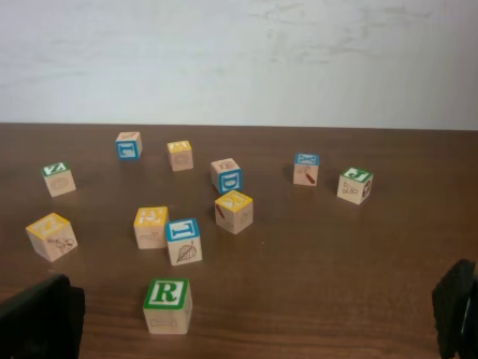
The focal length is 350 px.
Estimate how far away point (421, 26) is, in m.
0.525
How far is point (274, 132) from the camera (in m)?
0.599
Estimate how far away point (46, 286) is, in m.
0.079
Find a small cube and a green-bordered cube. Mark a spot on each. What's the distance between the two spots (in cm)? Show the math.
Small cube: at (356, 177), depth ≈ 41.3 cm
Green-bordered cube: at (57, 174), depth ≈ 43.4 cm
Difference in the image plane ≈ 36.6 cm
Depth difference = 43.4 - 41.3 = 2.1 cm
Total distance = √(difference in the image plane² + depth difference²) = √(36.6² + 2.1²) = 36.7 cm
